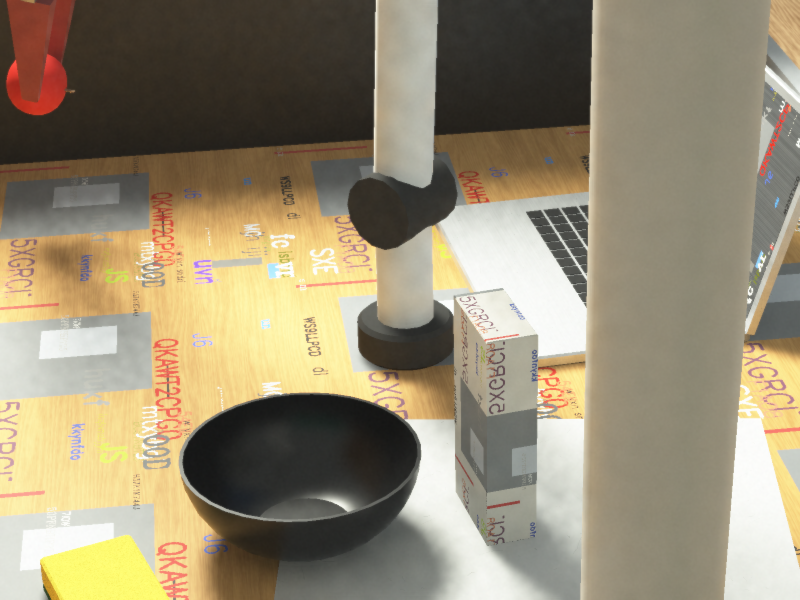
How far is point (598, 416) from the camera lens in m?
0.998

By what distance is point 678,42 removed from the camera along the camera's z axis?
85.3cm

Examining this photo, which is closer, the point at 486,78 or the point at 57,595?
the point at 57,595

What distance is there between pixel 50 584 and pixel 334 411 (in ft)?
0.908

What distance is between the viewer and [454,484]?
1573mm

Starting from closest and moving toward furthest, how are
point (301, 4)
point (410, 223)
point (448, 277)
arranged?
point (410, 223), point (448, 277), point (301, 4)

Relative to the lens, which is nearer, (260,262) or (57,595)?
(57,595)

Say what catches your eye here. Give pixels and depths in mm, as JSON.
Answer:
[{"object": "bowl", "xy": [300, 473], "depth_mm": 1568}]

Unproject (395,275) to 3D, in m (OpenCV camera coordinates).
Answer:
(-0.004, -0.022, 1.715)

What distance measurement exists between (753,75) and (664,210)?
7.5 cm

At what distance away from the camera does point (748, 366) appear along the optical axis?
1735mm

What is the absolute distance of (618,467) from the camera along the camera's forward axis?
3.291ft

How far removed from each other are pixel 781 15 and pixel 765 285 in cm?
369.4

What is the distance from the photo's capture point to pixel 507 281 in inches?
73.51

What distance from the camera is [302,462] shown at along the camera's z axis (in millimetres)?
1572

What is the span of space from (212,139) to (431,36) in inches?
24.52

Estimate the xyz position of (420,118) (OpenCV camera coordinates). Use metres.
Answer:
(0.017, -0.154, 1.647)

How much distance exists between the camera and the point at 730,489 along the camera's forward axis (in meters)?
1.029
